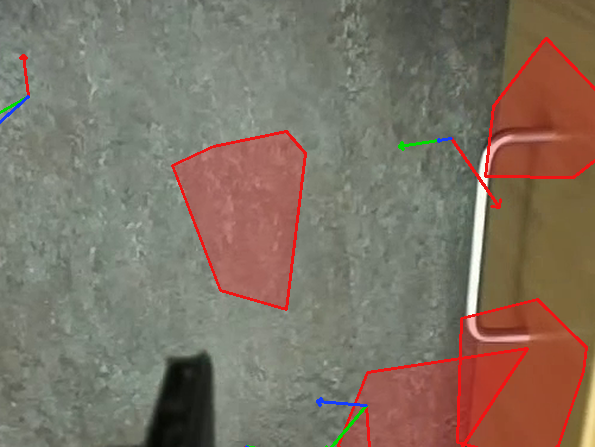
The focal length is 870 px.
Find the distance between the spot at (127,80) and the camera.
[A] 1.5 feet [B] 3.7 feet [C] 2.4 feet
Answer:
B
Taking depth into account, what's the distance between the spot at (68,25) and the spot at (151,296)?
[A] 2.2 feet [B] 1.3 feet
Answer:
B
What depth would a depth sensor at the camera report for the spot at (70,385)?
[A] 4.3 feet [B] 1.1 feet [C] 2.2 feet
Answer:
A
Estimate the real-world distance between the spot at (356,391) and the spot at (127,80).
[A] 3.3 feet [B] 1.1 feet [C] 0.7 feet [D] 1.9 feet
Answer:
D
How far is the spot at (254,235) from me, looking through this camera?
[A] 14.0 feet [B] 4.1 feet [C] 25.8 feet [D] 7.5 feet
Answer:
B
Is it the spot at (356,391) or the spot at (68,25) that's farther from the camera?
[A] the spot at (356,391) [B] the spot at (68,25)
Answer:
A
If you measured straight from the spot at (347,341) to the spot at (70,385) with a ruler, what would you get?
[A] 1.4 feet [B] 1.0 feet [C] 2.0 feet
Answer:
A
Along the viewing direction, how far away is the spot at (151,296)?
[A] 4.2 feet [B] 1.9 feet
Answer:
A
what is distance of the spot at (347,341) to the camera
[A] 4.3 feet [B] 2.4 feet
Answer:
A
